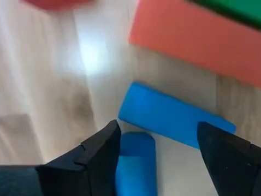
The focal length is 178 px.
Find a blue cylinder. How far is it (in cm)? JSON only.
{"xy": [135, 163], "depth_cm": 10.3}
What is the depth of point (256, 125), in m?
0.132
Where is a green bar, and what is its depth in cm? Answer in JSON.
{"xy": [244, 11], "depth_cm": 9.6}
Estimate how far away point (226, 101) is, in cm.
12.5
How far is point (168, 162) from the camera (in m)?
0.135
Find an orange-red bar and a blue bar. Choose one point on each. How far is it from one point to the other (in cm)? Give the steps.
Orange-red bar: at (205, 40), depth ≈ 9.9 cm
Blue bar: at (175, 117), depth ≈ 11.0 cm
Offset across the image ≈ 4.7 cm
Depth offset = 11.0 − 9.9 = 1.1 cm
Straight-line distance = √(offset across the image² + depth offset²) = √(4.7² + 1.1²) = 4.8 cm
